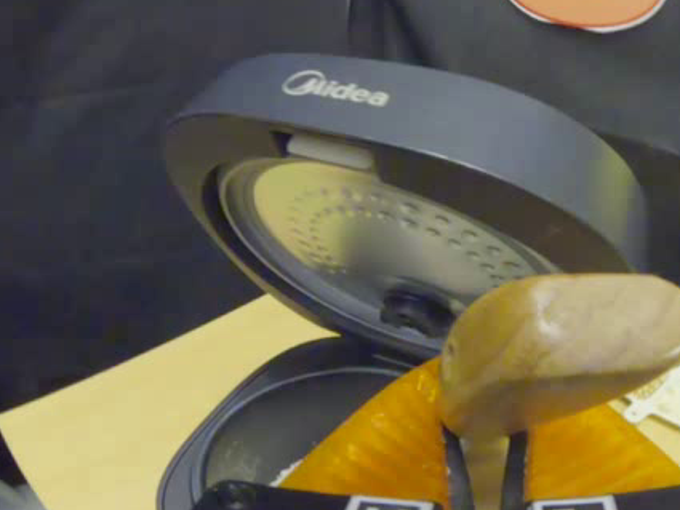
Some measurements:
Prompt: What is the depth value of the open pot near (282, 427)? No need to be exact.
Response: 32 centimetres

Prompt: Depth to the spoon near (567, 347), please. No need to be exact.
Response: 7 centimetres

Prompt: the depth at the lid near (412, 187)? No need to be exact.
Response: 14 centimetres

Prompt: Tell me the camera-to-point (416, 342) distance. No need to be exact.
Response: 30 centimetres

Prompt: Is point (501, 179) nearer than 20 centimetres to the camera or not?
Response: yep

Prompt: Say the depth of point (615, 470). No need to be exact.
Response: 8 centimetres

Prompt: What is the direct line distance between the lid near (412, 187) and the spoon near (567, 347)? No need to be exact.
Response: 8 centimetres

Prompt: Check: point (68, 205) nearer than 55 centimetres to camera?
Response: nope

